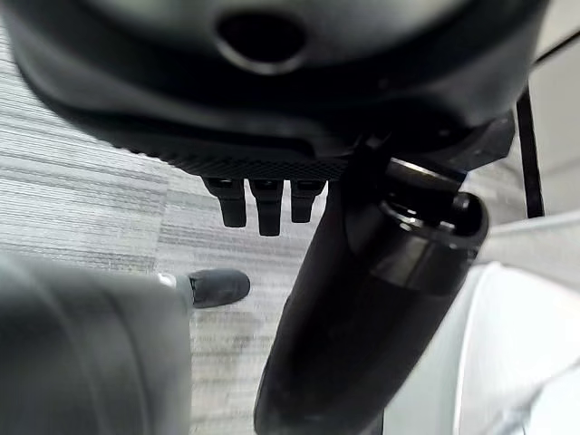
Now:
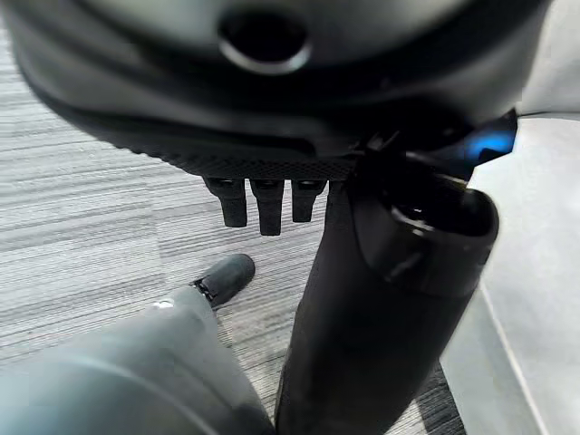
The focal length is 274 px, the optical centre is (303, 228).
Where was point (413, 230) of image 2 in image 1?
on the gripper
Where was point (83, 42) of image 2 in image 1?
on the gripper
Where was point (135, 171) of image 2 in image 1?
hidden
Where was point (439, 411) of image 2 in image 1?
out of view
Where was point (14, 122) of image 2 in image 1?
hidden
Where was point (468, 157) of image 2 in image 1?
on the gripper
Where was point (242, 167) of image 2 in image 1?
on the gripper
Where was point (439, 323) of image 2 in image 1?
on the gripper
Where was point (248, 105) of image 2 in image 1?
on the gripper
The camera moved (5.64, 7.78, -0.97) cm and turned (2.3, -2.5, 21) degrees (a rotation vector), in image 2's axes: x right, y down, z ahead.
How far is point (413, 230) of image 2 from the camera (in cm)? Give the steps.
In image 1: it moves with the camera, so can't triangulate
Estimated depth ≈ 5.7 cm
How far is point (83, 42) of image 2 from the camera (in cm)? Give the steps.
In image 1: it moves with the camera, so can't triangulate
Estimated depth ≈ 4.4 cm
